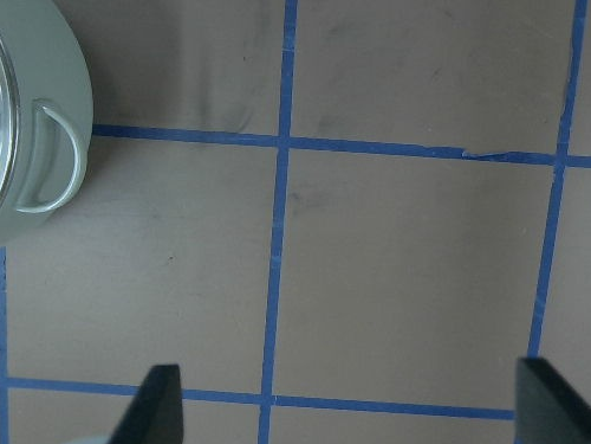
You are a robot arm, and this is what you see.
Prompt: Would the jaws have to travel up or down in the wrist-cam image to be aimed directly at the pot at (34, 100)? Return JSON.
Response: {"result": "up"}

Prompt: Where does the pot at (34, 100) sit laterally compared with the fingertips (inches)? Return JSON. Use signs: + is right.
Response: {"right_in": -7.6}

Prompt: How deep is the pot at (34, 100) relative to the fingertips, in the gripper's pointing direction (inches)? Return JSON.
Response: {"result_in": 8.5}

